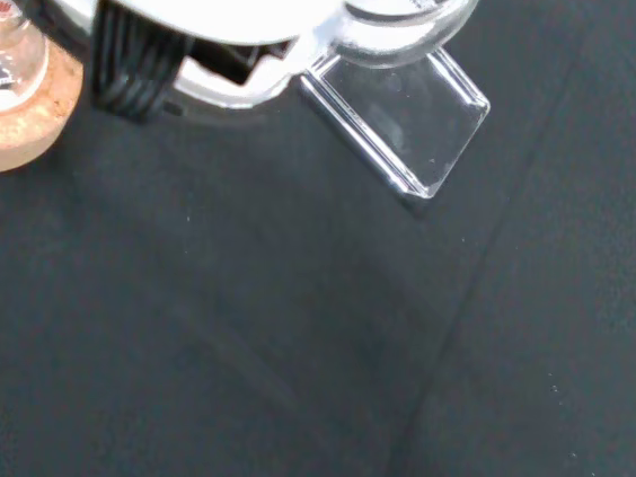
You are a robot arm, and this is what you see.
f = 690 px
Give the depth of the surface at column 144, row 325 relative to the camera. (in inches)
11.8
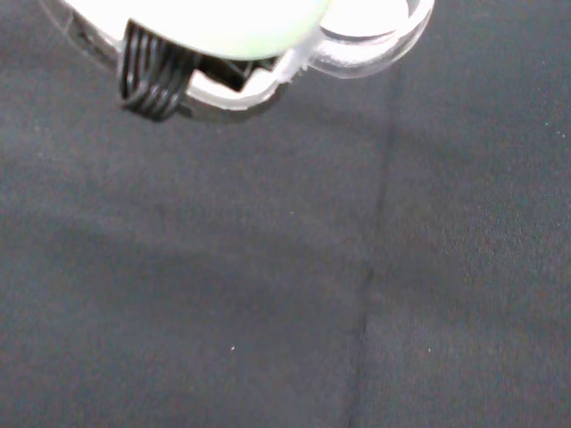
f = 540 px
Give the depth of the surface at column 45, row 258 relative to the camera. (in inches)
8.1
